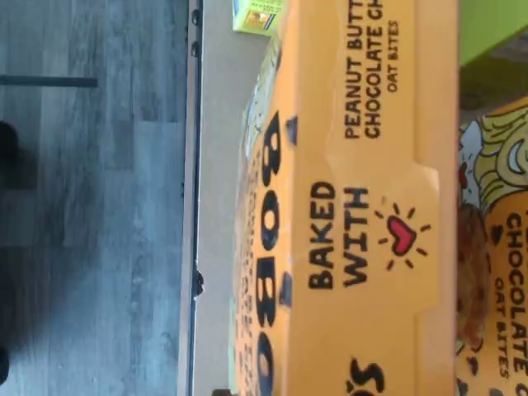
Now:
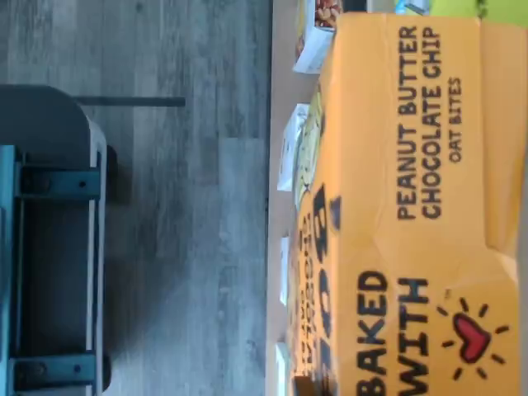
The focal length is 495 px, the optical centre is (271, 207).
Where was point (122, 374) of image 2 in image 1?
[24, 371]
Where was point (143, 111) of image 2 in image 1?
[51, 91]
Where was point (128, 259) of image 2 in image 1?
[32, 248]
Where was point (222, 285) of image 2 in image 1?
[136, 275]
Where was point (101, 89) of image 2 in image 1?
[6, 67]
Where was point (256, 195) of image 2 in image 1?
[174, 181]
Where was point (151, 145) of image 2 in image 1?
[59, 127]
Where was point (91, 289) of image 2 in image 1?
out of view
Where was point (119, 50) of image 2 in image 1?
[27, 28]
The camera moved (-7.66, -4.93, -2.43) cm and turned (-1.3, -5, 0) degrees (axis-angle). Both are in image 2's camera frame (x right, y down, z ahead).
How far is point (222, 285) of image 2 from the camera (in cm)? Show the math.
Match in image 1: (136, 275)
Lens distortion: small
With the camera's turn undone = (136, 275) rotated by (1.3, 5, 0) degrees = (182, 262)
Shift in x = 182 − 222 = -40 px
Pixels from centre = 182 − 271 = -89 px
Depth = (focal length × move right − pixels from centre × move ahead) / shift = (495 × (-7.66) − (-89) × (-2.43)) / (-40) = (-3791.7 − 216.27) / (-40) = -4007.97 / (-40) = 100.2 cm
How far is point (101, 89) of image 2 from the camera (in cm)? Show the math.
Match in image 1: (6, 67)
Lens distortion: small
With the camera's turn undone = (6, 67) rotated by (1.3, 5, 0) degrees = (58, 61)
Shift in x = 58 − 101 = -43 px
Pixels from centre = 58 − 271 = -213 px
Depth = (focal length × move right − pixels from centre × move ahead) / shift = (495 × (-7.66) − (-213) × (-2.43)) / (-43) = (-3791.7 − 517.59) / (-43) = -4309.29 / (-43) = 100.2 cm
